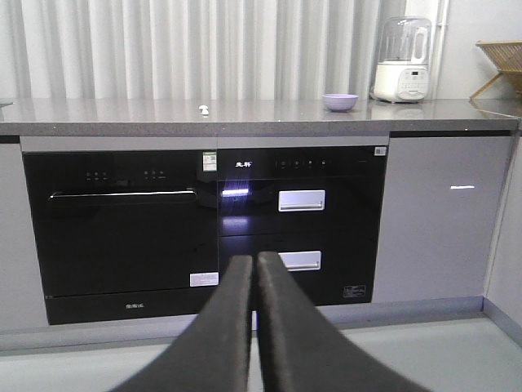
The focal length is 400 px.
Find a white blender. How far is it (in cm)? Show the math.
Position in the image: (402, 61)
Opposite edges: (378, 58), (428, 61)
Apparent span = sqrt((428 - 378)^2 + (61 - 58)^2) = 50 px
Physical span: about 21.6 cm
Depth = focal length * physical span / apparent span = 400 * 21.6 / 50 = 172.8 cm
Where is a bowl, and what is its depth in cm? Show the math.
Position in the image: (339, 100)
Opposite edges: (324, 103), (356, 103)
Apparent span = 356 - 324 = 32 px
Physical span: about 11.4 cm
Depth = focal length * physical span / apparent span = 400 * 11.4 / 32 = 142.5 cm
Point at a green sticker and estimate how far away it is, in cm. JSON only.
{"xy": [209, 162], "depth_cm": 129.6}
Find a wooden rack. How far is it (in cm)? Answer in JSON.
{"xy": [502, 65], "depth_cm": 187.2}
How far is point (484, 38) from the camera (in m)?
1.938
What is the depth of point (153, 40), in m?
1.754
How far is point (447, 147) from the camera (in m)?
1.397
